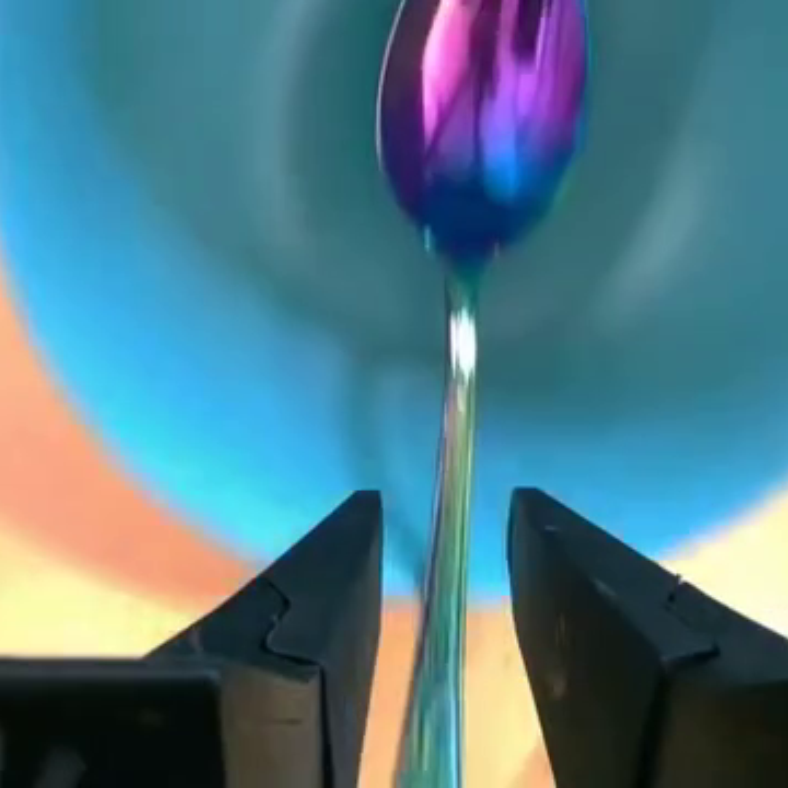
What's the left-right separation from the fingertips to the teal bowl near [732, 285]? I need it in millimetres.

64 mm right to line up with the teal bowl near [732, 285].

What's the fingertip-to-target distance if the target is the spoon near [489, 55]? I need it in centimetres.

approx 7.9 cm

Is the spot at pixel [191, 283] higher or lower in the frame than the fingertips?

The spot at pixel [191, 283] is higher in the frame.

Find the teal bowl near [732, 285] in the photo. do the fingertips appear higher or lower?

In the photo, the fingertips appear lower than the teal bowl near [732, 285].

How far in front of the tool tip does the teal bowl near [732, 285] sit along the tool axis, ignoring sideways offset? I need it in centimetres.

About 5.4 cm along the axis.

